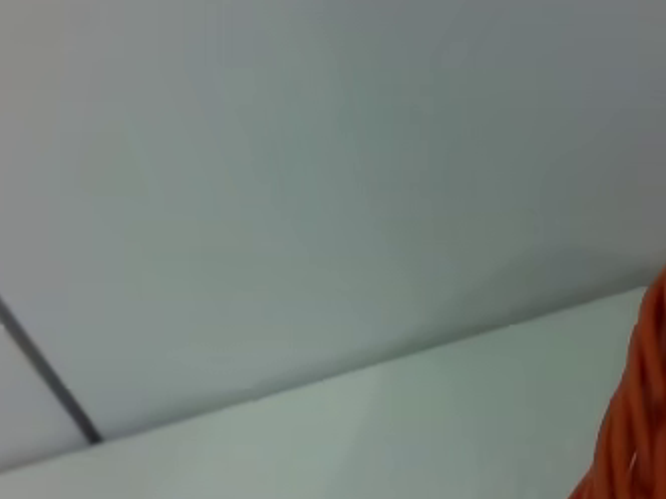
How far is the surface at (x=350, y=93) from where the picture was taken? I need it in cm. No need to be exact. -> It's about 31 centimeters away.
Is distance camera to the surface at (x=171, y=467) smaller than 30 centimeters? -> Nope
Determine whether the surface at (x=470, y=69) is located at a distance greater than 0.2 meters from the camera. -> Yep
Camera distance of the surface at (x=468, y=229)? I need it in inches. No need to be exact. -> 14 inches from the camera.
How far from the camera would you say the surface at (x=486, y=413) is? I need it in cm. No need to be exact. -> 35 centimeters, roughly.
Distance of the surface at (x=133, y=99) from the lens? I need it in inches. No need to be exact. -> 12 inches or so.
